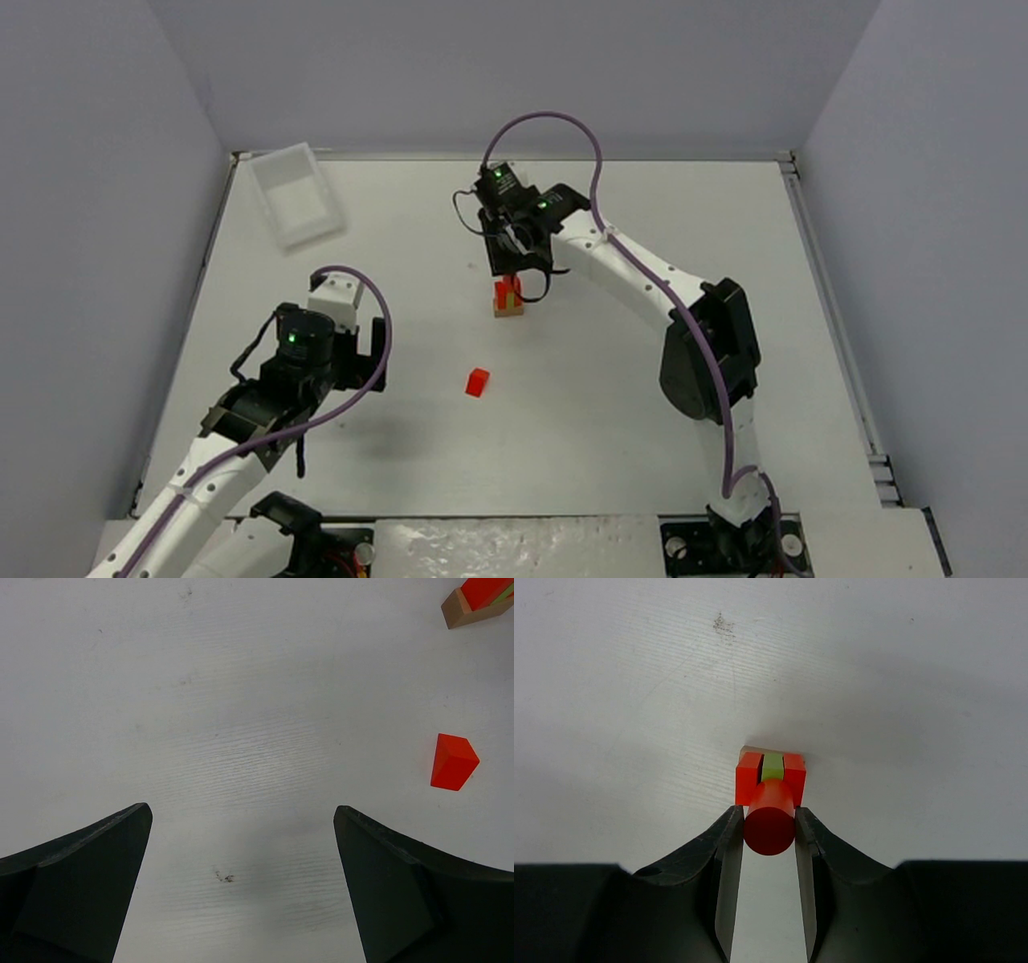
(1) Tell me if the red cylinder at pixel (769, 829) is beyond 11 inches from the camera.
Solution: no
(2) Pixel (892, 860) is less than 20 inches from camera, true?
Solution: yes
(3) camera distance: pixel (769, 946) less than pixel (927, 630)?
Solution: no
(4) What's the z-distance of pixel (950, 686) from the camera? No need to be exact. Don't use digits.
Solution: ten inches
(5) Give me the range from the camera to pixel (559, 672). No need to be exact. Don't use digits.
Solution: ten inches
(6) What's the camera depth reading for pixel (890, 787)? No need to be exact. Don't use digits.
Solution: ten inches
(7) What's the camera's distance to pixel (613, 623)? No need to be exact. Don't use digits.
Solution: nine inches
